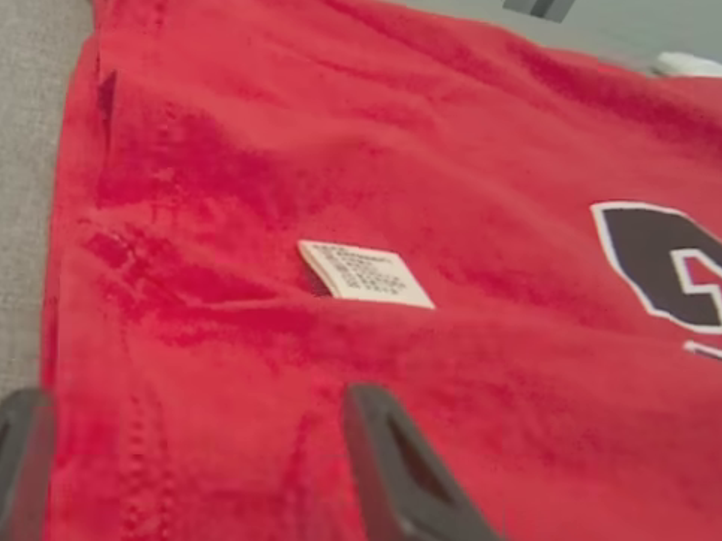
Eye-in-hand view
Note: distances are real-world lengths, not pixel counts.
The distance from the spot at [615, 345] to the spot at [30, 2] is 19.8 cm.
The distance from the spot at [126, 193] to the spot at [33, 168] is 3.0 cm.
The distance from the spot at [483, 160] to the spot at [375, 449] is 14.6 cm.
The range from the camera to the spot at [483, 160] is 22.4 cm.
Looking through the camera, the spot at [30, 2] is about 22.6 cm away.
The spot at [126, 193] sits 15.7 cm from the camera.
